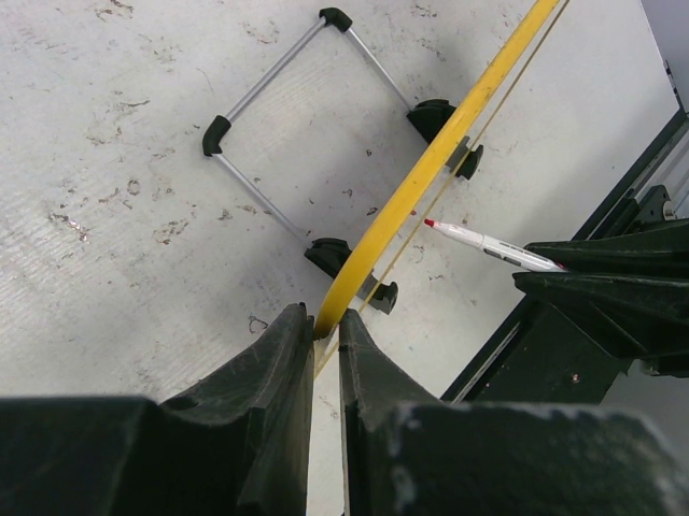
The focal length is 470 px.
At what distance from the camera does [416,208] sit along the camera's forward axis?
377 millimetres

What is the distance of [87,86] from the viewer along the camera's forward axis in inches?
10.18

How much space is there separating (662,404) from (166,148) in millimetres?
607

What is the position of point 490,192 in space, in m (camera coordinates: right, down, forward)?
(0.132, -0.059, 0.422)

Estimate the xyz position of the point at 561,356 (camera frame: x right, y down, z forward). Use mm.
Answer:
(212, 96, 455)

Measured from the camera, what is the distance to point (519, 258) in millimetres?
267

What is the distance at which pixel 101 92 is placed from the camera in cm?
26.2

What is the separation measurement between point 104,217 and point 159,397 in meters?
0.11

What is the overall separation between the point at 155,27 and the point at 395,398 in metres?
0.29

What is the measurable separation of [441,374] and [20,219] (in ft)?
1.01

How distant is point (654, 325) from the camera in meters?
0.25

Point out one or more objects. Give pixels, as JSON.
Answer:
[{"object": "thin wire stand", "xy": [256, 90]}]

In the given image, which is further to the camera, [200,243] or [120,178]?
[200,243]

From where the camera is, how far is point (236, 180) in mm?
299

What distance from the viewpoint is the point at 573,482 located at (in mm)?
31

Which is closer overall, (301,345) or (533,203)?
(301,345)

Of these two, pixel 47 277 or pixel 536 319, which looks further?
pixel 536 319

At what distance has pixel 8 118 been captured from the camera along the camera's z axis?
23.8 cm
